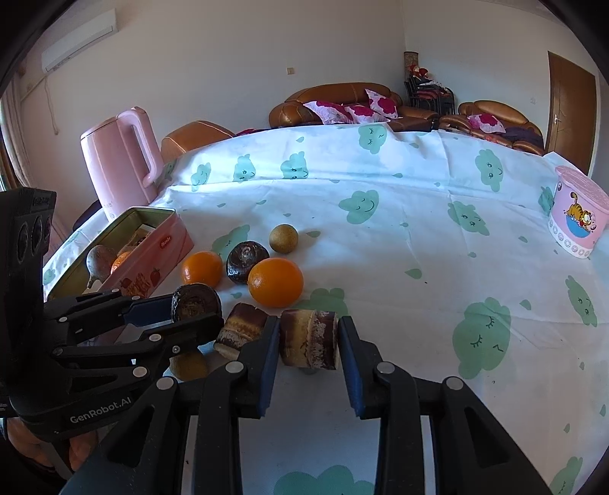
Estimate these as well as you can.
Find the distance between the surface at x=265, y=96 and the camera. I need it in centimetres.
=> 201.8 cm
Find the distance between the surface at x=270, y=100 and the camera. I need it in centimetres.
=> 206.9 cm
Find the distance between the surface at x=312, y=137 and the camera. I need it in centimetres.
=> 31.9 cm
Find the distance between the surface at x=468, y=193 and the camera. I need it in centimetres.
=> 24.3 cm
